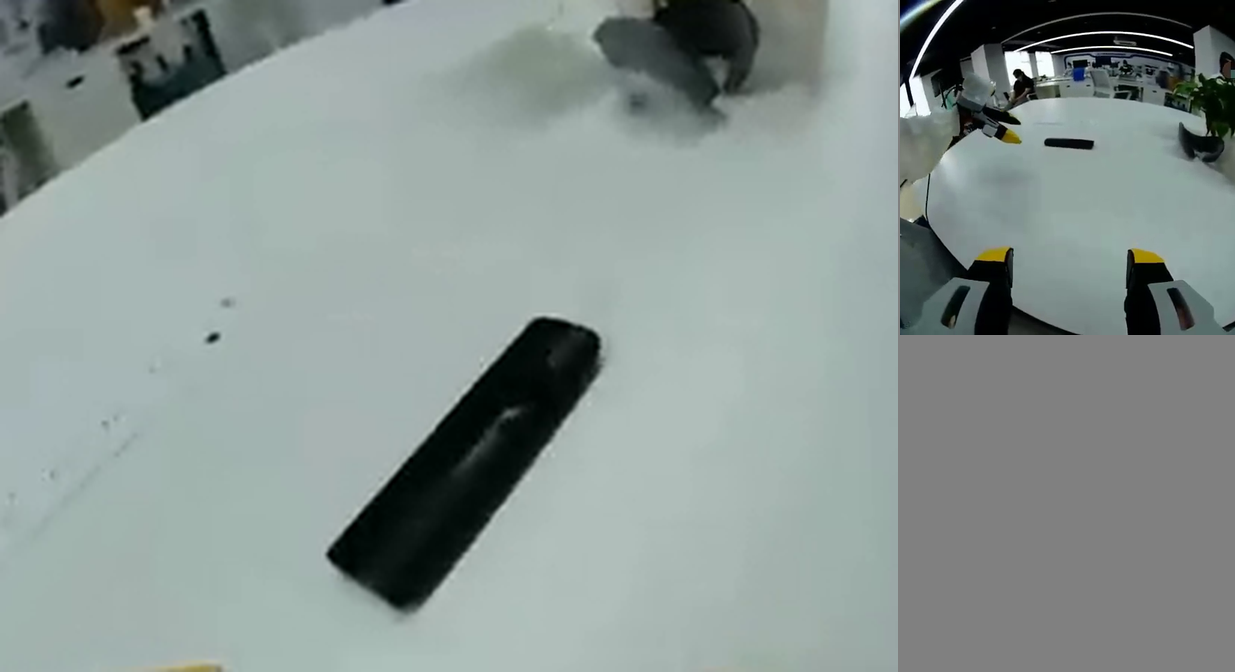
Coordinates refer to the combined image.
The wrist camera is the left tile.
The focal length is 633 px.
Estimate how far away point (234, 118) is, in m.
0.67
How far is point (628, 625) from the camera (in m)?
0.20
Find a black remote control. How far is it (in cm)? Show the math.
Pixel: (467, 457)
Endpoints: (437, 424), (512, 491)
Size in pixels = sqrt((512 - 437)**2 + (491 - 424)**2) = 101 px
True size ~ 4.2 cm
Depth = focal length * true size / size in pixels = 633 * 4.2 / 101 = 26.3 cm
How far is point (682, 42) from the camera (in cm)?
41.8
